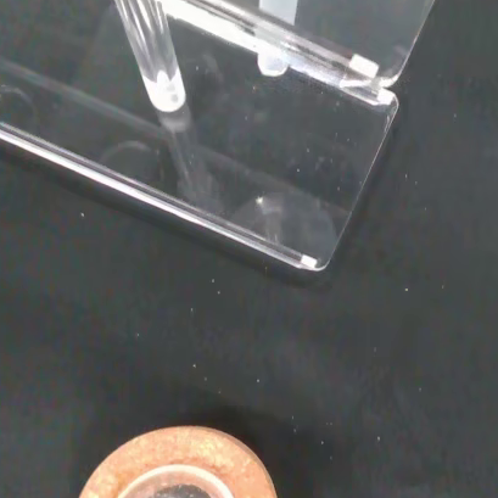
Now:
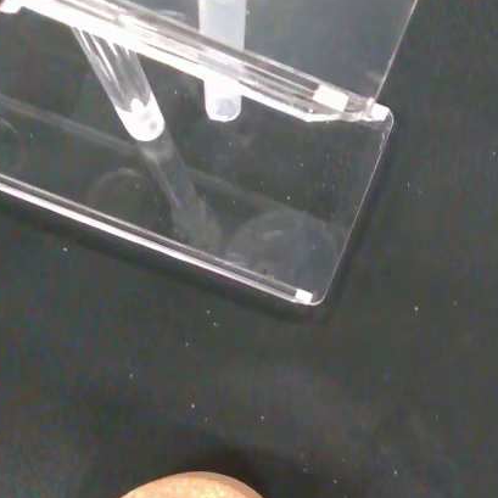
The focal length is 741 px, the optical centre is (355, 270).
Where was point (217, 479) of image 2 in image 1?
[215, 432]
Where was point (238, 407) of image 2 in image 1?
[236, 368]
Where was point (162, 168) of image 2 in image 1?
[178, 139]
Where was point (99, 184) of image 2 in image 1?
[111, 151]
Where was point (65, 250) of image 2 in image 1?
[81, 212]
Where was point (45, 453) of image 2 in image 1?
[52, 400]
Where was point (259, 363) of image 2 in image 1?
[258, 329]
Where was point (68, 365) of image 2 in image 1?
[79, 320]
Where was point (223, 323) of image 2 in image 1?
[226, 290]
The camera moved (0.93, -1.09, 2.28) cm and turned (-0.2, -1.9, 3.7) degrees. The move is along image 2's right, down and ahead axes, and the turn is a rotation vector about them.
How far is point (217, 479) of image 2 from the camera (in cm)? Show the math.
Match in image 1: (215, 432)
Lens distortion: small
With the camera's turn undone = (215, 432) rotated by (0.2, 1.9, -3.7) degrees = (251, 436)
Disparity in y = 436 − 479 = -43 px
Pixels from centre = 436 − 270 = 166 px
Depth = (focal length × move down − pixels from centre × move ahead) / disparity = (741 × (-1.09) − 166 × 2.28) / (-43) = (-807.69 − 378.48) / (-43) = -1186.17 / (-43) = 27.6 cm
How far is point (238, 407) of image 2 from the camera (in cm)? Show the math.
Match in image 1: (236, 368)
Lens distortion: small
With the camera's turn undone = (236, 368) rotated by (0.2, 1.9, -3.7) degrees = (268, 372)
Disparity in y = 372 − 407 = -35 px
Pixels from centre = 372 − 270 = 102 px
Depth = (focal length × move down − pixels from centre × move ahead) / disparity = (741 × (-1.09) − 102 × 2.28) / (-35) = (-807.69 − 232.56) / (-35) = -1040.25 / (-35) = 29.7 cm
